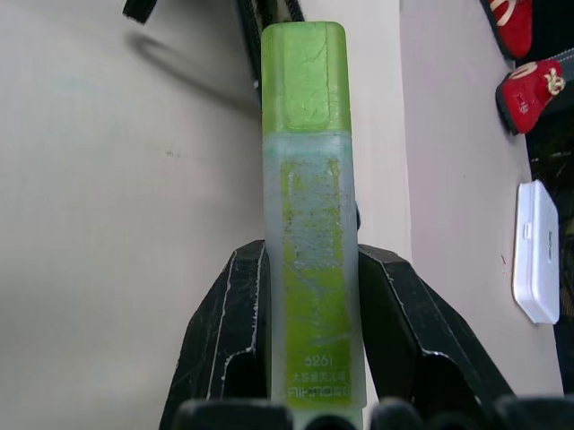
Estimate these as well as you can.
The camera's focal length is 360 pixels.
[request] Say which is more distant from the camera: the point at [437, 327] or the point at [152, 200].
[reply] The point at [152, 200].
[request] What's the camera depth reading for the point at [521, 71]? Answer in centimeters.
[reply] 56.1 centimetres.
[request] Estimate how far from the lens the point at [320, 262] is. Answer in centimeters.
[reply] 8.8 centimetres.
